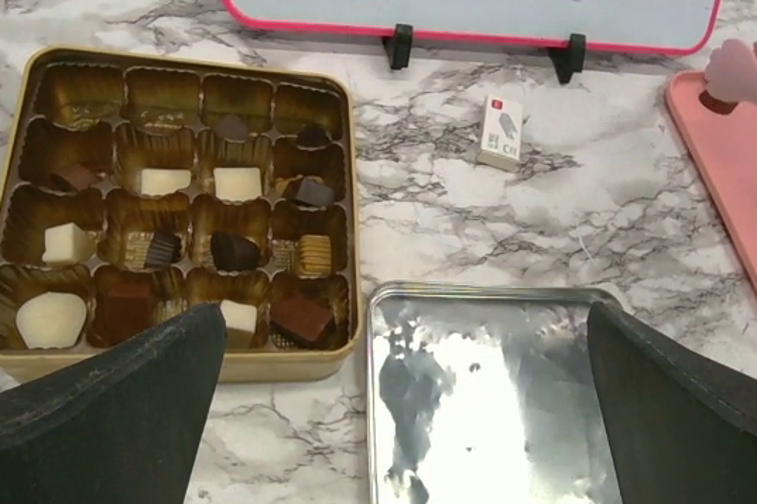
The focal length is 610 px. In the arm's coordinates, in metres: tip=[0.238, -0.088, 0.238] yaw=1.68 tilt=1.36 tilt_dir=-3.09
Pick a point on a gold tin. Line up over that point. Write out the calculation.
Gold tin: pixel (117, 110)
Spot straight below the gripper: (305, 453)
Offset right in the picture ≈ -0.133 m
Offset up in the picture ≈ 0.185 m
Picture right, in the arm's axes = (cos(yaw), sin(yaw)) = (cos(1.68), sin(1.68)) = (-0.109, 0.994)
Picture up, in the arm's axes = (-sin(yaw), cos(yaw)) = (-0.994, -0.109)
Move = offset right × picture right + offset up × picture up = -0.133 × (-0.109, 0.994) + 0.185 × (-0.994, -0.109) = (-0.169, -0.152) m
New position = tip + move = (0.238, -0.088) + (-0.169, -0.152) = (0.069, -0.240) m
Length of the move = √((-0.169)² + (-0.152)²) = 0.227 m
Already lined up (within 0.02 m)? 0.227 ≥ 0.02, so no
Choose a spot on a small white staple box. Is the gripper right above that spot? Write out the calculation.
Small white staple box: pixel (504, 112)
Spot straight below the gripper: (305, 453)
Offset right in the picture ≈ 0.125 m
Offset up in the picture ≈ 0.254 m
Picture right, in the arm's axes = (cos(yaw), sin(yaw)) = (cos(1.68), sin(1.68)) = (-0.109, 0.994)
Picture up, in the arm's axes = (-sin(yaw), cos(yaw)) = (-0.994, -0.109)
Move = offset right × picture right + offset up × picture up = 0.125 × (-0.109, 0.994) + 0.254 × (-0.994, -0.109) = (-0.266, 0.097) m
New position = tip + move = (0.238, -0.088) + (-0.266, 0.097) = (-0.028, 0.009) m
Length of the move = √((-0.266)² + 0.097²) = 0.283 m
Lined up (within 0.02 m)? 0.283 ≥ 0.02, so no
